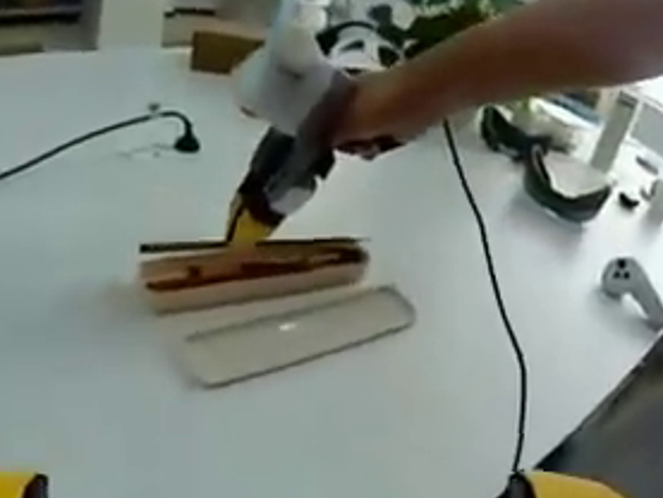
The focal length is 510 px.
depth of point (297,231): 589mm
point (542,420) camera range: 426mm
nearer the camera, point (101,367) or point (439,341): point (101,367)
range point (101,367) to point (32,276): 134mm
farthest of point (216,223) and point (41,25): point (41,25)
